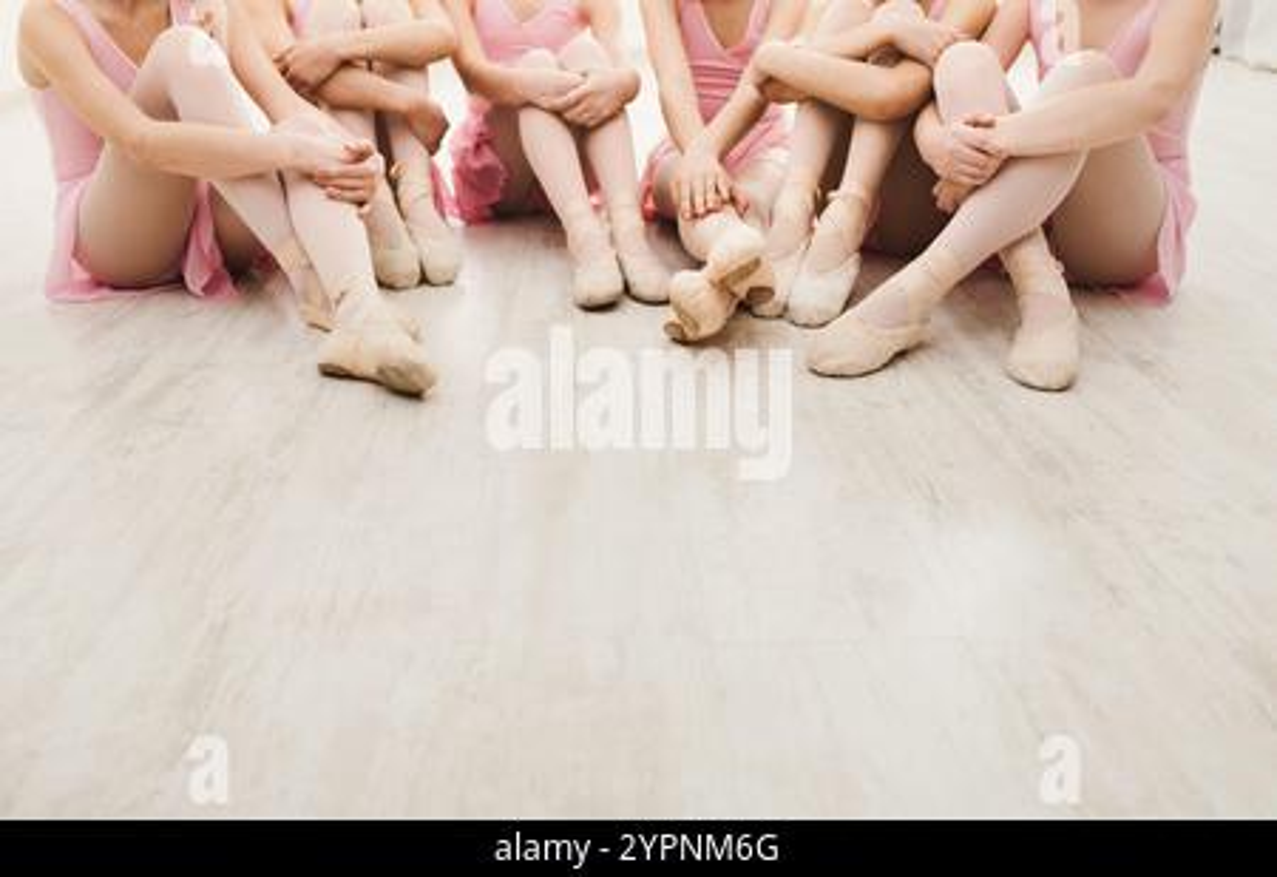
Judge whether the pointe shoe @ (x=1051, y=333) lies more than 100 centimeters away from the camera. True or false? True
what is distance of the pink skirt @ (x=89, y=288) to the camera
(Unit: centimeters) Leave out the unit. 222
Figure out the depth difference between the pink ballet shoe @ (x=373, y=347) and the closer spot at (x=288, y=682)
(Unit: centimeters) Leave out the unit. 45
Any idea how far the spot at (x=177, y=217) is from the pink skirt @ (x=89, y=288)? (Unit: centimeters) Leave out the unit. 15
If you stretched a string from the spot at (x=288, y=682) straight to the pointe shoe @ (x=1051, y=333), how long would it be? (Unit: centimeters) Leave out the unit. 95
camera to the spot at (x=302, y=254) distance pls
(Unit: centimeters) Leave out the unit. 211
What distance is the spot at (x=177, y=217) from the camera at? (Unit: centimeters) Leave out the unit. 217
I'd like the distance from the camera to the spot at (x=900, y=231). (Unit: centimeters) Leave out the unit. 234
